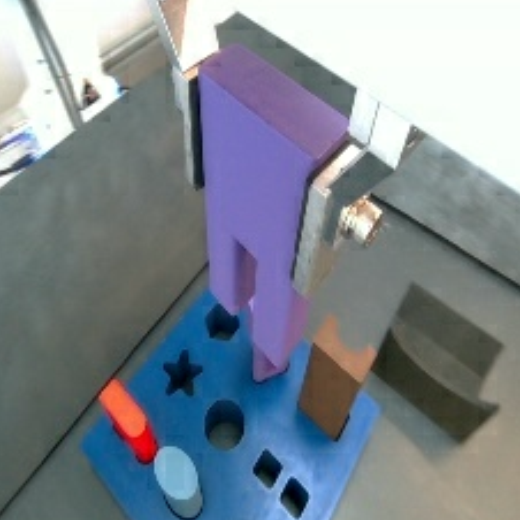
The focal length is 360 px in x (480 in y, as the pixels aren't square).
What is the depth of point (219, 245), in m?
0.180
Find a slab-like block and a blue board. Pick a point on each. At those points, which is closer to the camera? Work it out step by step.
Slab-like block: at (334, 378), depth ≈ 31.4 cm
Blue board: at (300, 468), depth ≈ 35.9 cm
Compare the depths: 31.4 < 35.9
Answer: slab-like block
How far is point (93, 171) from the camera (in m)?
0.442
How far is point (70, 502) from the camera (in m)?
0.393
